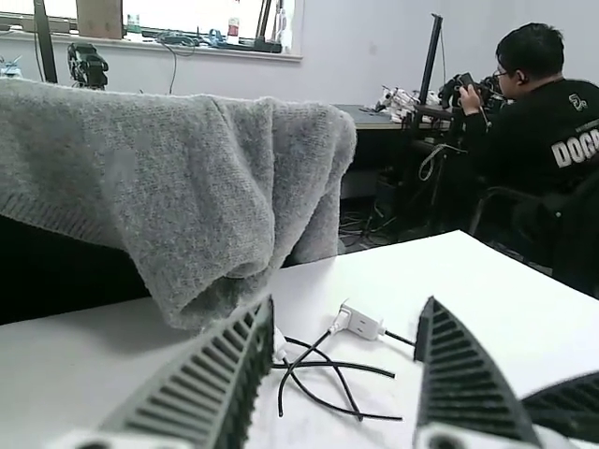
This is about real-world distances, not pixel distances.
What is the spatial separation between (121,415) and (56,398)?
313mm

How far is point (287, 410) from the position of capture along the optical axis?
0.343 metres

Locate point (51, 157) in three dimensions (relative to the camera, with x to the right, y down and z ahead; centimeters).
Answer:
(-20.2, -5.2, 36.1)

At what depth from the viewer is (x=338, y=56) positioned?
2.844 metres

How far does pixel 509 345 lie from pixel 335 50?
2680mm

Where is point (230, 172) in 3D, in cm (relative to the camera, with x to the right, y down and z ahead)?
(-5.6, -4.4, 39.7)

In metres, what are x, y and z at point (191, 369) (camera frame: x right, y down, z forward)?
(-0.021, 0.032, 0.091)

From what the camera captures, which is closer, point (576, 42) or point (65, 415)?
point (65, 415)

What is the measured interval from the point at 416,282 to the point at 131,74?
2.344 metres

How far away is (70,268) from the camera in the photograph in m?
0.461

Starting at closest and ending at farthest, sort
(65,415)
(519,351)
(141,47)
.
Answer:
(65,415), (519,351), (141,47)

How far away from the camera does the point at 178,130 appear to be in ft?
1.222

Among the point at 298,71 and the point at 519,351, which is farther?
the point at 298,71

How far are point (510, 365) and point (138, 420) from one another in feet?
1.421

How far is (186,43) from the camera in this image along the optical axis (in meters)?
2.460

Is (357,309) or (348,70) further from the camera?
(348,70)

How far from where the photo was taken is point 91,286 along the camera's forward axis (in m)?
0.473

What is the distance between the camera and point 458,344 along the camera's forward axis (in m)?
0.094

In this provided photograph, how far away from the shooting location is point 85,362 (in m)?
0.364

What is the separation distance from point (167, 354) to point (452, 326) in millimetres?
335

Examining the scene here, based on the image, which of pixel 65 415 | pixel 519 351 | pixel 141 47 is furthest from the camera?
pixel 141 47

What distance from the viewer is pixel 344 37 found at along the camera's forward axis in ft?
9.175

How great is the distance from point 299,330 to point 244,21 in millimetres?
2491
